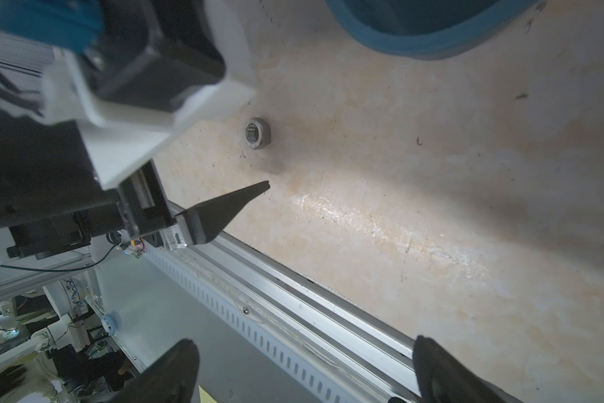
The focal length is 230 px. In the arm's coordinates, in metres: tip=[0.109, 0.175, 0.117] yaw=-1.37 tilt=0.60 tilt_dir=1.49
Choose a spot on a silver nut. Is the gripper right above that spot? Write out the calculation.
Silver nut: pixel (257, 129)
Where the gripper would land: (382, 245)
Gap right in the picture ≈ -0.124 m
Gap up in the picture ≈ 0.082 m
Picture right, in the arm's axes = (cos(yaw), sin(yaw)) = (cos(-1.37), sin(-1.37)) = (0.199, -0.980)
Picture up, in the arm's axes = (-sin(yaw), cos(yaw)) = (0.980, 0.199)
Move = gap right × picture right + gap up × picture up = -0.124 × (0.199, -0.980) + 0.082 × (0.980, 0.199) = (0.056, 0.138) m
Goal = tip + move = (0.109, 0.175) + (0.056, 0.138) = (0.165, 0.313) m
Length of the move = √(0.056² + 0.138²) = 0.149 m
Lined up (within 0.02 m)? 0.149 ≥ 0.02, so no
